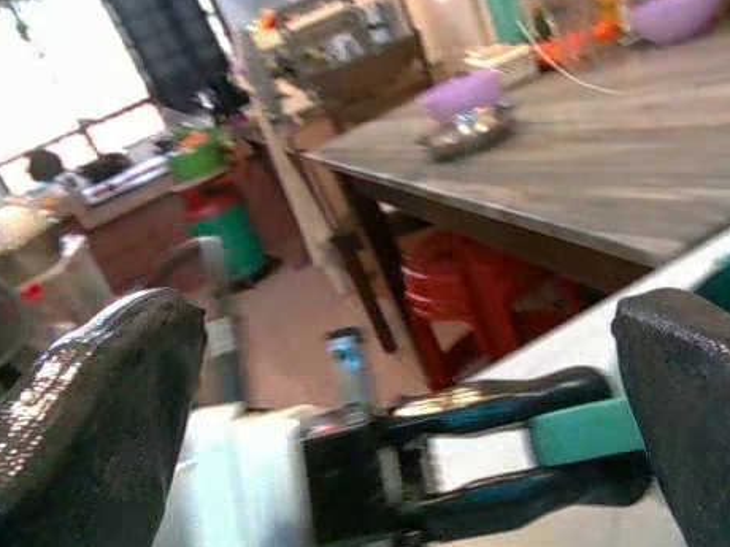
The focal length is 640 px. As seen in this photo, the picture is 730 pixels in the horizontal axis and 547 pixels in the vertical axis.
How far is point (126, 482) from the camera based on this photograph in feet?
0.243

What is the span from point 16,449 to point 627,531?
10.72 inches

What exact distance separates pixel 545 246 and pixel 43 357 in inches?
25.47

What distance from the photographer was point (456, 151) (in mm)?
1050

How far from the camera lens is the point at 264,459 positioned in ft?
0.656

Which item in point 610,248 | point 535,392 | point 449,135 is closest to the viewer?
point 535,392

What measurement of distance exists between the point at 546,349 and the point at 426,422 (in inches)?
8.34

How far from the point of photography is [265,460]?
0.200 meters

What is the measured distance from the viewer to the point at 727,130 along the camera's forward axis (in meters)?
0.668

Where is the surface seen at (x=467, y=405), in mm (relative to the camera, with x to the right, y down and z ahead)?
(37, 47, 229)

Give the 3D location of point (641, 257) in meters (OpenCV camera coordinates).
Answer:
(0.226, -0.013, 0.513)

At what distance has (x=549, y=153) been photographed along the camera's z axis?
0.846 metres

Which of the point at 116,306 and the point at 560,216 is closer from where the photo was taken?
the point at 116,306

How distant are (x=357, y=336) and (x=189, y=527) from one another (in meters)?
0.094

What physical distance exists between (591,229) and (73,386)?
56.6cm

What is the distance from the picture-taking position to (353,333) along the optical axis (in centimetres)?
25.4

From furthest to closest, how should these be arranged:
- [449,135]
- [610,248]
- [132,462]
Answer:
[449,135] > [610,248] > [132,462]

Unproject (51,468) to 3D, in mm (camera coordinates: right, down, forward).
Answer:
(-30, 19, 62)

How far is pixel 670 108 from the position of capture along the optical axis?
0.820 m

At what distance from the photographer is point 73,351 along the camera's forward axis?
7.7 centimetres

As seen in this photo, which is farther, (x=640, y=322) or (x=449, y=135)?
(x=449, y=135)

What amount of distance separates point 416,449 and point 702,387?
0.162 m

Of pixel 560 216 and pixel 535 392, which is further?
pixel 560 216
